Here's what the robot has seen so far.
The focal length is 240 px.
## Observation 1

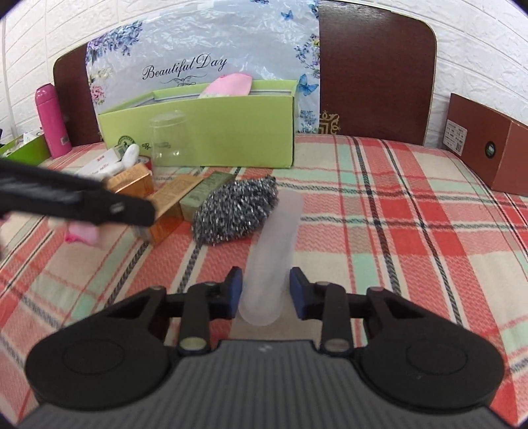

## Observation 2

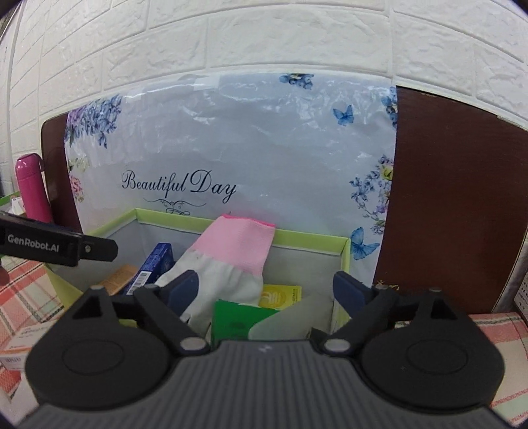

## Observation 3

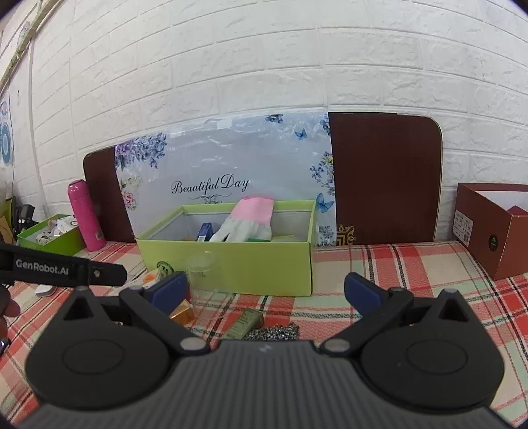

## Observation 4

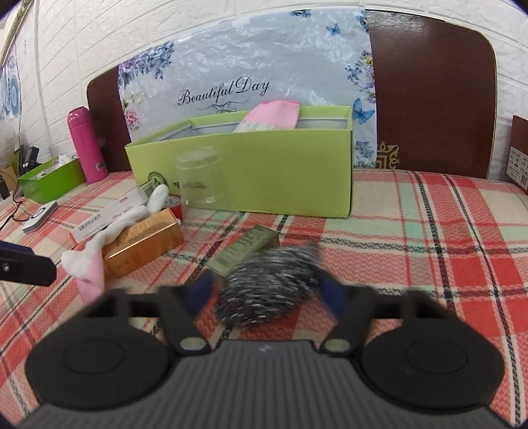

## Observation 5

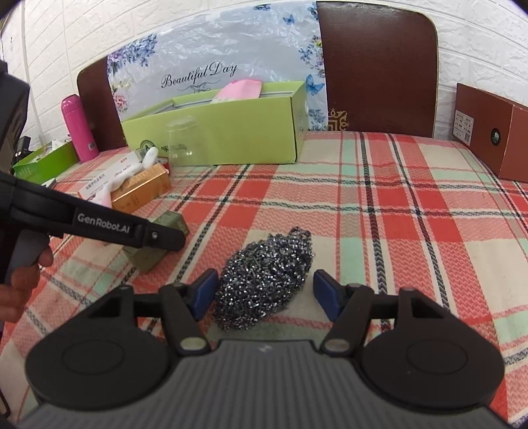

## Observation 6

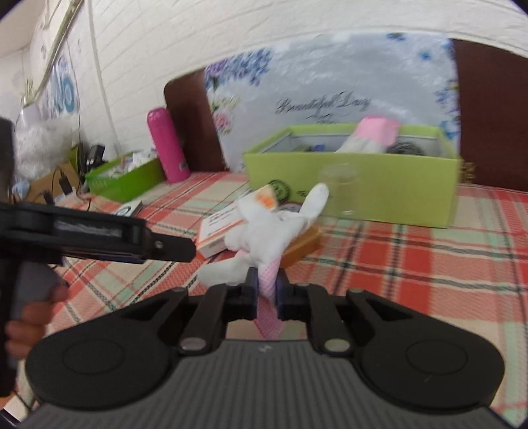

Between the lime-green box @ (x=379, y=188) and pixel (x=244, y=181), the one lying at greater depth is pixel (x=244, y=181).
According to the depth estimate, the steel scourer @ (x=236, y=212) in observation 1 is 190 mm from the camera.
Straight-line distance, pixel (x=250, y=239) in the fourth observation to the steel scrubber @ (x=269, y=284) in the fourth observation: 71 mm.
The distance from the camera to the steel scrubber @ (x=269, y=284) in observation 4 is 125 mm.
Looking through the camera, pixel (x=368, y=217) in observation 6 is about 288 mm away.
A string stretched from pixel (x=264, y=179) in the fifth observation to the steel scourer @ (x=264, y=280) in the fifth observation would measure 181 mm.
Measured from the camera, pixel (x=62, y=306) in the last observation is 247 mm away.
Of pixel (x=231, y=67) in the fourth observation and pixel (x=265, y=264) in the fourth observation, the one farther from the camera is pixel (x=231, y=67) in the fourth observation.
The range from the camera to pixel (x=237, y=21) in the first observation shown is 311 mm.
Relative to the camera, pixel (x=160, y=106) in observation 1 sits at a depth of 259 mm.
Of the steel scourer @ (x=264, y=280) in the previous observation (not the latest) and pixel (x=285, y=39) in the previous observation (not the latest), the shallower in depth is the steel scourer @ (x=264, y=280) in the previous observation (not the latest).
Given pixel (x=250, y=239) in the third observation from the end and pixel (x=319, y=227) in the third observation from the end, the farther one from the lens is pixel (x=319, y=227) in the third observation from the end.
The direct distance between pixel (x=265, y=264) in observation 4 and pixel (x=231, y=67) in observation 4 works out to 332 mm.
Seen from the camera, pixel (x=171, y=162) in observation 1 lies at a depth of 272 mm.
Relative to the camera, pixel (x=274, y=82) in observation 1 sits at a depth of 363 mm.
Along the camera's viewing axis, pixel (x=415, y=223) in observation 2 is 213 mm out.
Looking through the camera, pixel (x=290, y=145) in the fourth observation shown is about 209 mm away.
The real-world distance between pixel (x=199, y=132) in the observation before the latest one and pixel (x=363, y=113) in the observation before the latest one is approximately 283 mm.
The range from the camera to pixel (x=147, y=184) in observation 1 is 251 mm.
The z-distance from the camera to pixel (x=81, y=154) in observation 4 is 468 mm.
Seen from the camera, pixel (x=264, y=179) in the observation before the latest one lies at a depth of 291 mm.
